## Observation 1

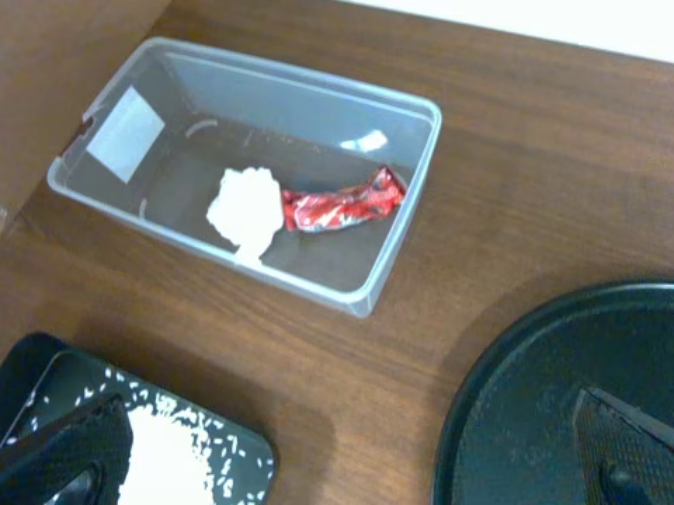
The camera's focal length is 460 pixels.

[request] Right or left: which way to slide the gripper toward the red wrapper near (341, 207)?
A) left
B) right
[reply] A
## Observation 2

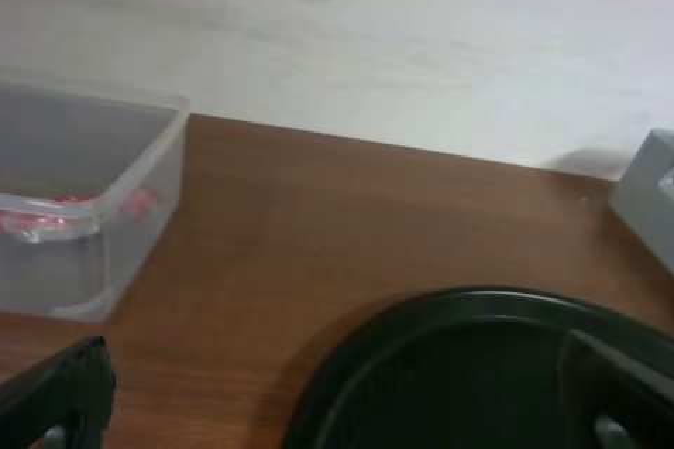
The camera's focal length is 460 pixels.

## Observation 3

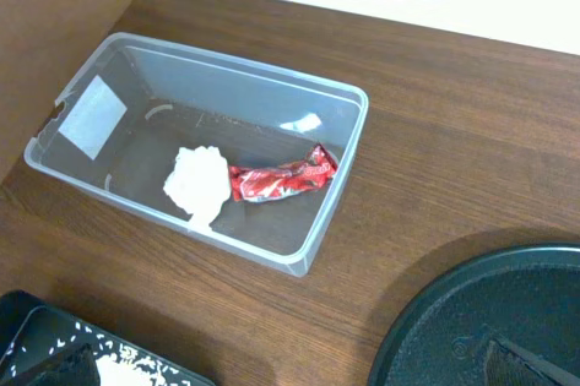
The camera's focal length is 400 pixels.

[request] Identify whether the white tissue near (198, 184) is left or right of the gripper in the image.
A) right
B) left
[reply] B
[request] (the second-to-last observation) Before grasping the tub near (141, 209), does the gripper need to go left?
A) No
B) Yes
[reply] B
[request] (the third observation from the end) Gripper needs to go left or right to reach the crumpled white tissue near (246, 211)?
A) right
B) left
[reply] B
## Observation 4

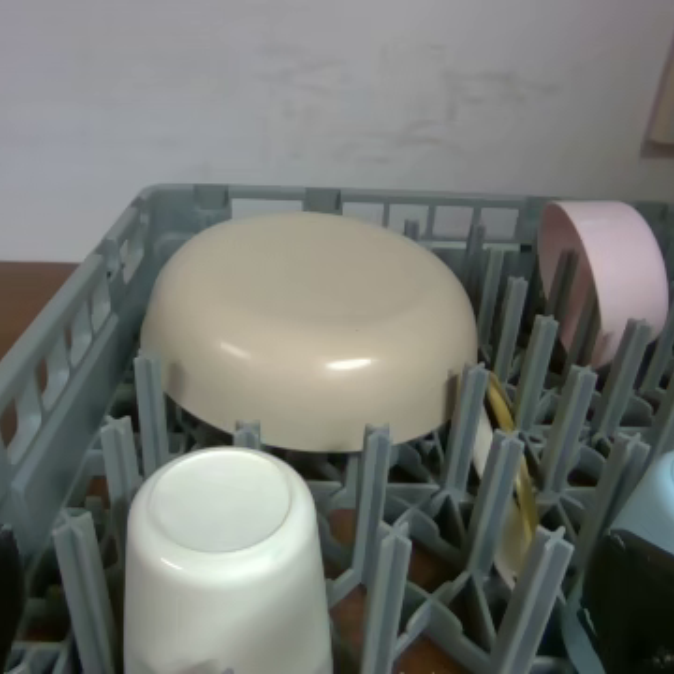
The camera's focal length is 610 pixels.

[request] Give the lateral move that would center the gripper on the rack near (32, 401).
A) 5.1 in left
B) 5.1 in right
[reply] A
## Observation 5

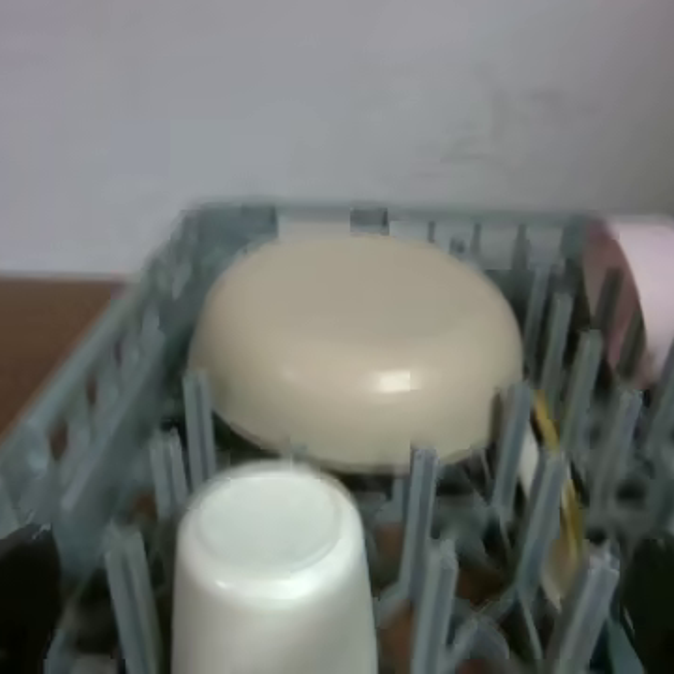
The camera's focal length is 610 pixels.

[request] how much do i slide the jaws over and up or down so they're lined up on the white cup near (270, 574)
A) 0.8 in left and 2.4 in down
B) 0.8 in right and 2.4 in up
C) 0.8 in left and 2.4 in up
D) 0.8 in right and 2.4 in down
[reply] A
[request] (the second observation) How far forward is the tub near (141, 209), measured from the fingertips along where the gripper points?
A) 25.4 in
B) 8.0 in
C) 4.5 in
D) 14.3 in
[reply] B
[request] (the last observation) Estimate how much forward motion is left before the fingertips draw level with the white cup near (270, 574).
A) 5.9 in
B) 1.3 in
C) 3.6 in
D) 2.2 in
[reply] D
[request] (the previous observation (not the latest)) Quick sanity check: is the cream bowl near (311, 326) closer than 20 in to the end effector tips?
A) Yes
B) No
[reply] A
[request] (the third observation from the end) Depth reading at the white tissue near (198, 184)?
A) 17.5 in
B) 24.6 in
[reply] A
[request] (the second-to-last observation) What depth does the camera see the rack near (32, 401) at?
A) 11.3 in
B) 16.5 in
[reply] A
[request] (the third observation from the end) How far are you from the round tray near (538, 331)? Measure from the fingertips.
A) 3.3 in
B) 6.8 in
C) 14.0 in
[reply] C
